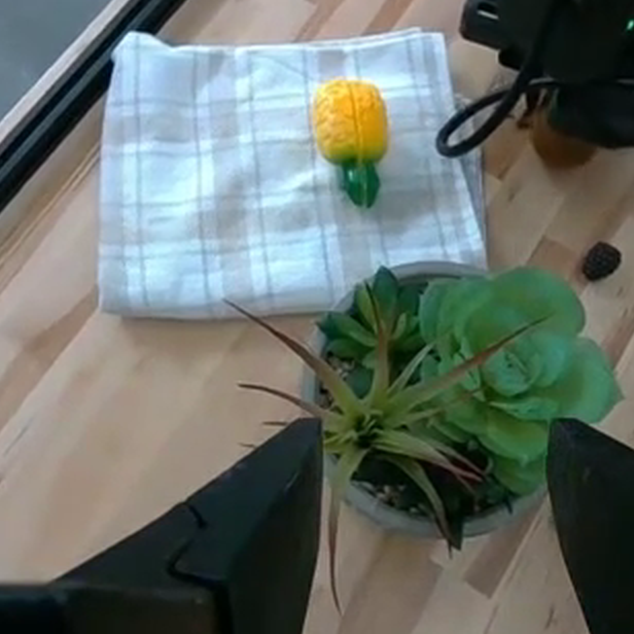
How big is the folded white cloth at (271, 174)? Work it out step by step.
Actual span ≈ 25.5 cm
Endpoints: (102, 177), (481, 171)
Span in pixels = √((481 - 102)² + (177 - 171)²) = 379 px
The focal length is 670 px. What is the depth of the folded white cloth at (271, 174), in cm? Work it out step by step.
Depth = focal length × actual span / span in pixels = 670 × 25.5 / 379 = 45.1 cm
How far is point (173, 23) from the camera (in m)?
0.493
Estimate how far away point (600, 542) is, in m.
0.087
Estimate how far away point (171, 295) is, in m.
0.416
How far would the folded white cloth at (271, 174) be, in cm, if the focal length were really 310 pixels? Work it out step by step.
Depth = focal length × actual span / span in pixels = 310 × 25.5 / 379 = 20.9 cm
